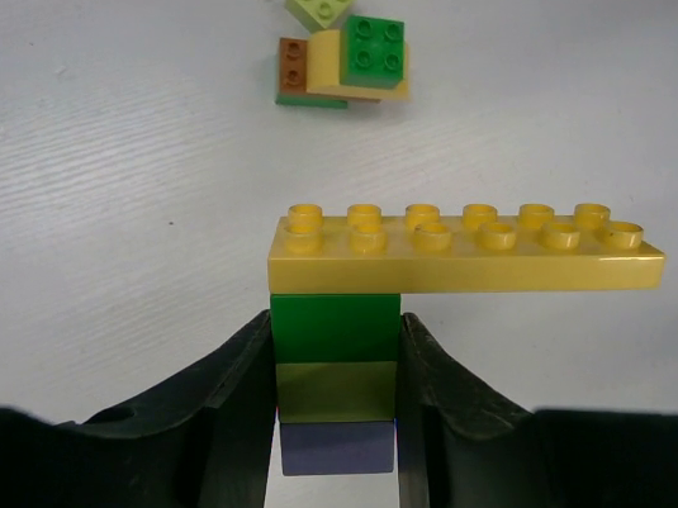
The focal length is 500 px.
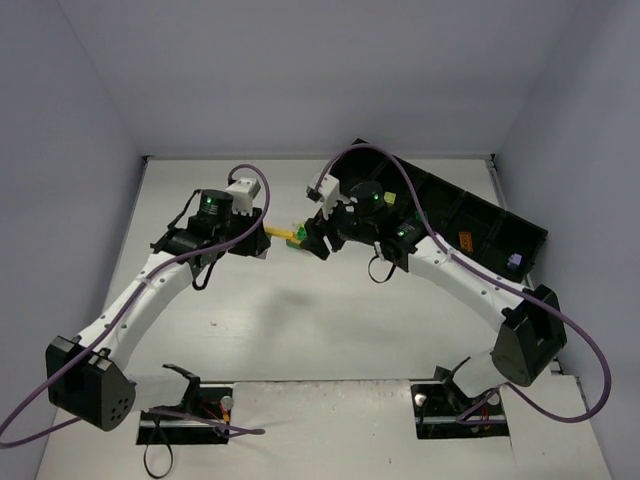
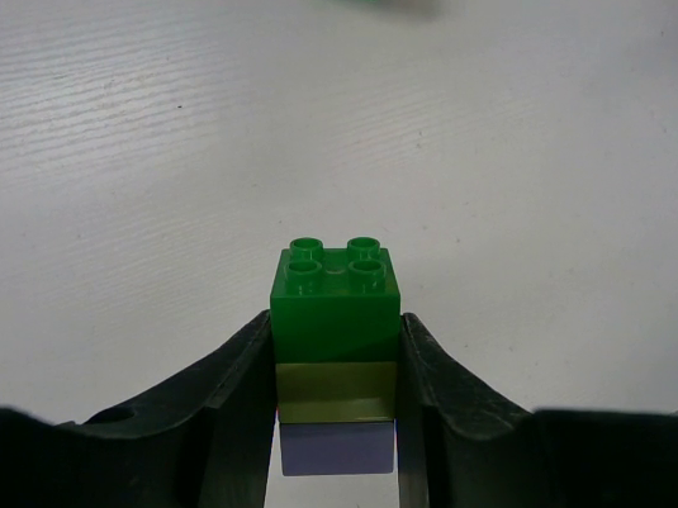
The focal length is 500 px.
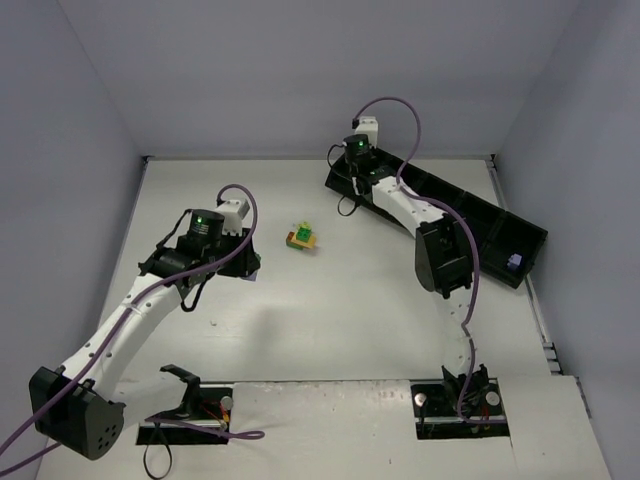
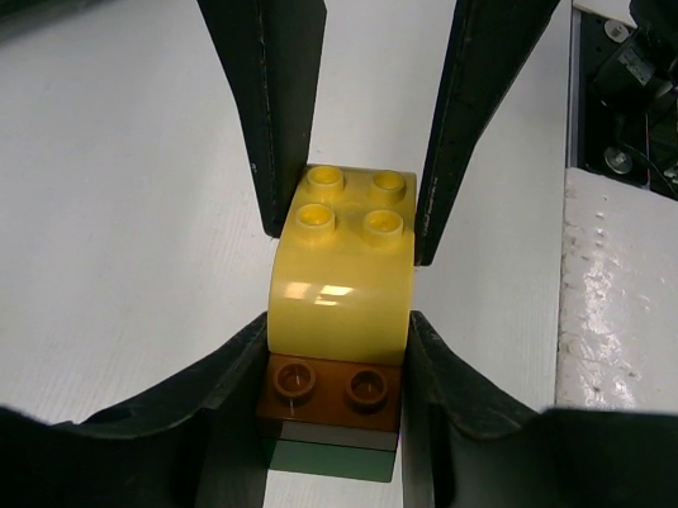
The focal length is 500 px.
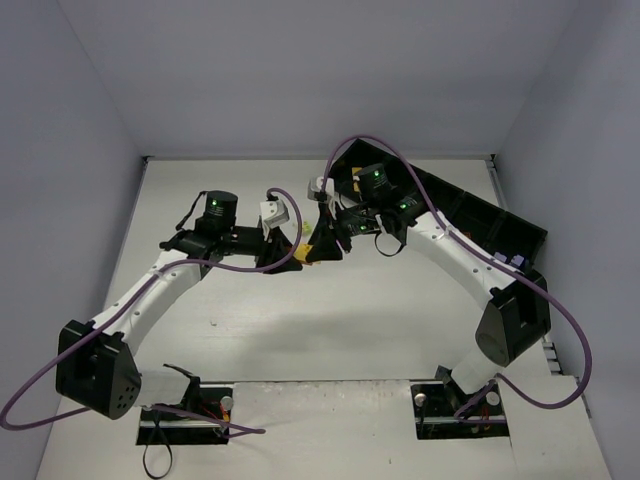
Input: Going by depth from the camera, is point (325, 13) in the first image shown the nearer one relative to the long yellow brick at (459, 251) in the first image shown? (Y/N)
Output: N.
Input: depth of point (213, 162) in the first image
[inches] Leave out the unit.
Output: 12.2
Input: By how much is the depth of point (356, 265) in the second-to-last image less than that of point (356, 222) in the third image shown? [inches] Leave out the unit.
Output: 7.9
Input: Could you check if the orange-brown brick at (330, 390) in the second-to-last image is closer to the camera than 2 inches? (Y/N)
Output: N.
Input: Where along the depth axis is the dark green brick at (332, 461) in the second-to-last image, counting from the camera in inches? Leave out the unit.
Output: 4.4
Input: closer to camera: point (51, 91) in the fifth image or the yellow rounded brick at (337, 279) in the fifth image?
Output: yellow rounded brick at (337, 279) in the fifth image
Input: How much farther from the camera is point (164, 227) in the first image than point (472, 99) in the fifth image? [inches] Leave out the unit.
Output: 8.3
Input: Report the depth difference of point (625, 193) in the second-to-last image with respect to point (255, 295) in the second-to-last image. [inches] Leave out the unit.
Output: 4.0
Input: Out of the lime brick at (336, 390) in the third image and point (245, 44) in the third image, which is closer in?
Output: lime brick at (336, 390) in the third image
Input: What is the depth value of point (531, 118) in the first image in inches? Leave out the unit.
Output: 14.0
